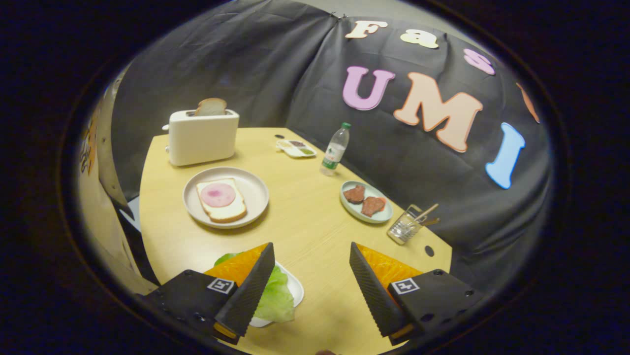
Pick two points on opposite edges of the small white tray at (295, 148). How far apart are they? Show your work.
Physical span ≈ 18.2 cm
Edges: (276, 146), (316, 151)
Apparent span = √((316 - 276)² + (151 - 146)²) = 40 px
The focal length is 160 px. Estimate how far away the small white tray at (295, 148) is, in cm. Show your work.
Distance from the camera = focal length × physical span / apparent span = 160 × 18.2 / 40 = 72.8 cm
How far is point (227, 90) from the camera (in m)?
0.668
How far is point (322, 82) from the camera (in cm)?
80.5
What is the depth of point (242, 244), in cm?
27.8
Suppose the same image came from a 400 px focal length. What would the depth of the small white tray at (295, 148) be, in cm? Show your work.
Distance from the camera = focal length × physical span / apparent span = 400 × 18.2 / 40 = 182.0 cm
